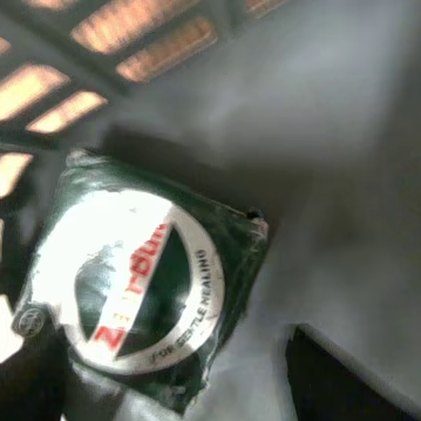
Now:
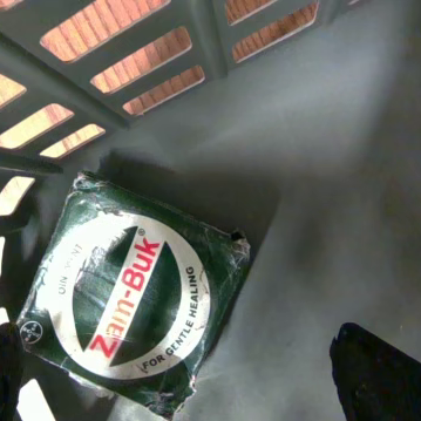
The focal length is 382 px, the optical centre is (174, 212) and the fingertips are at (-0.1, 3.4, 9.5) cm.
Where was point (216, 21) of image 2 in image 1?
out of view
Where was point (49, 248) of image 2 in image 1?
[44, 232]
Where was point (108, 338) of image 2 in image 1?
[113, 328]
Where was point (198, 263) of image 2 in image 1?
[210, 245]
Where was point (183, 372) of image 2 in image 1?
[195, 364]
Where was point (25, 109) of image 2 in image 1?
[9, 70]
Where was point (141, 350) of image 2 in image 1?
[149, 340]
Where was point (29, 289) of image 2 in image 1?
[24, 278]
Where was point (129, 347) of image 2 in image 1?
[136, 338]
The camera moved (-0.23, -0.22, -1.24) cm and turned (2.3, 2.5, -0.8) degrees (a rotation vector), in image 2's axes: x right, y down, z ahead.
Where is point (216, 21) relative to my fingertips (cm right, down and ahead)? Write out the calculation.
In image 1: out of view, so can't triangulate
Depth by eye ≈ 9.5 cm
Right of the camera = (x − centre x) × depth ÷ focal length = (216 − 174) × 9.5 ÷ 382 = 1.0 cm
Down from the camera = (y − centre y) × depth ÷ focal length = (21 − 212) × 9.5 ÷ 382 = -4.8 cm
Offset = (right, down, depth) − fingertips = (1.0, -4.8, 9.5) − (-0.1, 3.4, 9.5) = (1.1, -8.2, 0.0) cm
Would the fingertips close on that exact spot? no
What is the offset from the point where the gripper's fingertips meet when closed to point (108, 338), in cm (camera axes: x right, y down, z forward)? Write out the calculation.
In image 1: (113, 328)
Lens distortion: small
Corrected for the turn = (113, 328) rotated by (-2.3, -2.5, 0.8) degrees = (93, 345)
Disparity in x = 93 − 108 = -15 px
Pixels from centre = 93 − 174 = -81 px
Depth = (focal length × move right − pixels from centre × move ahead) ÷ disparity = (382 × (-0.23) − (-81) × (-1.24)) ÷ (-15) = (-87.86 − 100.44) ÷ (-15) = -188.3 ÷ (-15) = 12.6 cm
Right of the camera = (x − centre x) × depth ÷ focal length = (108 − 174) × 12.6 ÷ 382 = -2.2 cm
Down from the camera = (y − centre y) × depth ÷ focal length = (338 − 212) × 12.6 ÷ 382 = 4.2 cm
Offset = (right, down, depth) − fingertips = (-2.2, 4.2, 12.6) − (-0.1, 3.4, 9.5) = (-2.1, 0.8, 3.1) cm
Would the fingertips close on that exact spot? no
